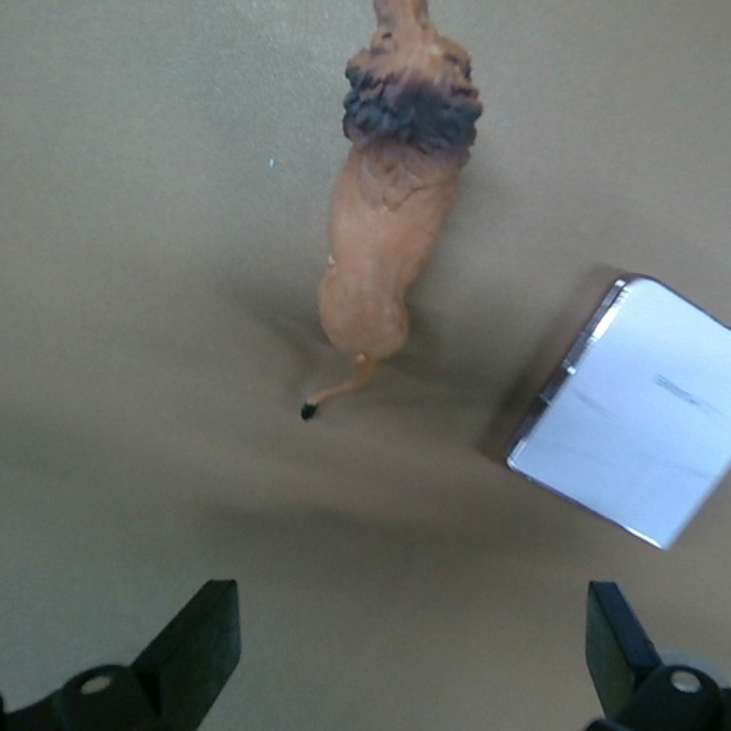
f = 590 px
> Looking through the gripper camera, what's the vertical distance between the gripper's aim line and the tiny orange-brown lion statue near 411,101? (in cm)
Up 12.3 cm.
